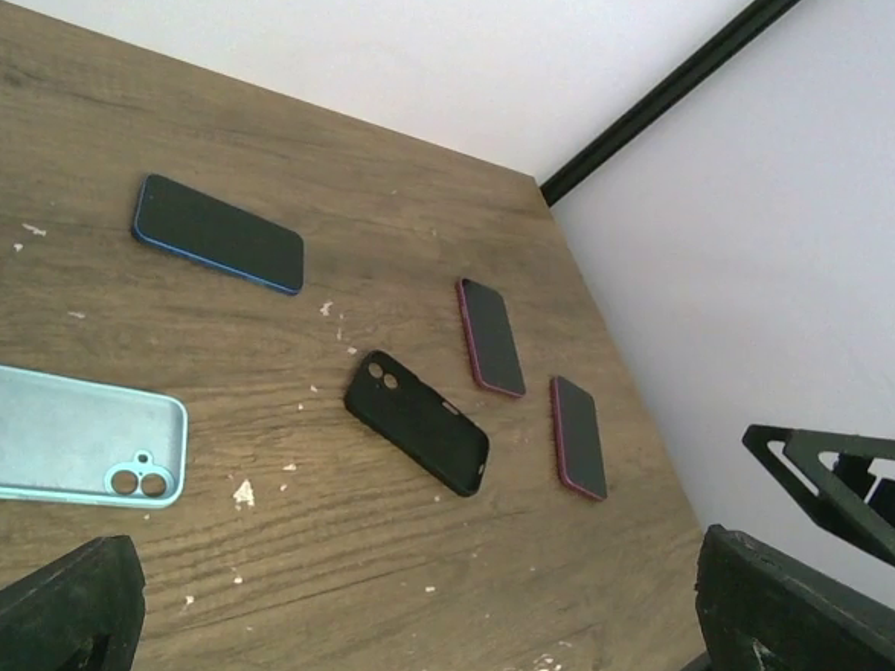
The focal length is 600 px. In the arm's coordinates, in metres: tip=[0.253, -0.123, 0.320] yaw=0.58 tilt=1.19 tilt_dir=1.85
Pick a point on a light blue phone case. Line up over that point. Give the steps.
Light blue phone case: pixel (6, 430)
Going straight down, the gripper lands: below the picture
Gap right in the picture ≈ -0.073 m
Gap up in the picture ≈ 0.141 m
Picture right, in the arm's axes = (cos(yaw), sin(yaw)) = (cos(0.58), sin(0.58)) = (0.836, 0.548)
Picture up, in the arm's axes = (-sin(yaw), cos(yaw)) = (-0.548, 0.836)
Move = gap right · picture right + gap up · picture up = -0.073 · (0.836, 0.548) + 0.141 · (-0.548, 0.836) = (-0.138, 0.078) m
Target = tip + move = (0.253, -0.123) + (-0.138, 0.078) = (0.115, -0.045) m
Distance to move = √((-0.138)² + 0.078²) = 0.159 m
Lined up before the move (within 0.02 m)? 0.159 ≥ 0.02, so no
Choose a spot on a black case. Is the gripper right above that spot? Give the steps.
Black case: pixel (420, 423)
Going straight down, the gripper lands: below the picture
Gap right in the picture ≈ 0.223 m
Gap up in the picture ≈ 0.247 m
Picture right, in the arm's axes = (cos(yaw), sin(yaw)) = (cos(0.58), sin(0.58)) = (0.836, 0.548)
Picture up, in the arm's axes = (-sin(yaw), cos(yaw)) = (-0.548, 0.836)
Move = gap right · picture right + gap up · picture up = 0.223 · (0.836, 0.548) + 0.247 · (-0.548, 0.836) = (0.051, 0.329) m
Target = tip + move = (0.253, -0.123) + (0.051, 0.329) = (0.304, 0.206) m
Distance to move = √(0.051² + 0.329²) = 0.333 m
Lined up (within 0.02 m)? 0.333 ≥ 0.02, so no
